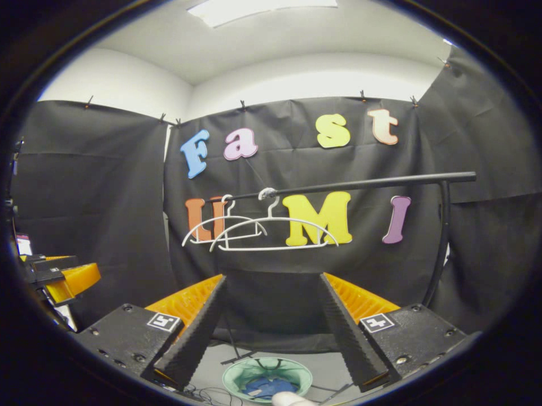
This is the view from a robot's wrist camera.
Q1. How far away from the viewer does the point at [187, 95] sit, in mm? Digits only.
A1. 1621

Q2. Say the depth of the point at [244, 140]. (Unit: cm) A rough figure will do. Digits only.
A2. 102

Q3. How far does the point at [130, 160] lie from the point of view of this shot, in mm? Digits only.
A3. 826

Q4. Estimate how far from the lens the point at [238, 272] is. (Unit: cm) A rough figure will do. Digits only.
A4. 96

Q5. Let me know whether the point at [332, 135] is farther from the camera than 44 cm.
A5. yes

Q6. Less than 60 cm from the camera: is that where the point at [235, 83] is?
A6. no

